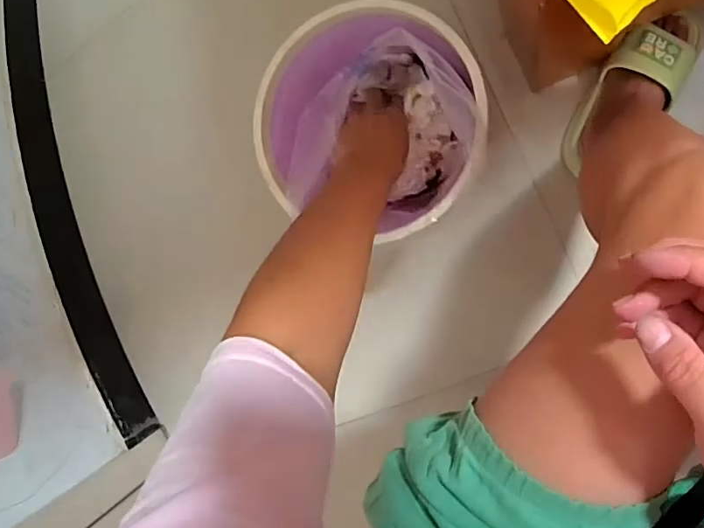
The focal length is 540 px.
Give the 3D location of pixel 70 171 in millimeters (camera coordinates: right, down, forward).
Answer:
(-566, -147, 943)

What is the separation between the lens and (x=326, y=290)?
13.99 inches

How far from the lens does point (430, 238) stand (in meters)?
0.75

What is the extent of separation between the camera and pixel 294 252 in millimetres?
371

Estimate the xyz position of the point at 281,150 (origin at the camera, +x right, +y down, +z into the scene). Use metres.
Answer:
(-0.073, -0.109, 0.525)

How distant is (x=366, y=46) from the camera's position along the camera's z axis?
0.47 metres

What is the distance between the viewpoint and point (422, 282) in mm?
767

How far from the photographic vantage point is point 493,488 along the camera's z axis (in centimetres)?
30.0

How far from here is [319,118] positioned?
0.50 metres

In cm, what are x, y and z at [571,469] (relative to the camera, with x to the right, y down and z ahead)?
(11.2, 11.8, 26.6)

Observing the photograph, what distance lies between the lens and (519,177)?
686 mm

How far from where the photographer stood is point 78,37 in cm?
87.8
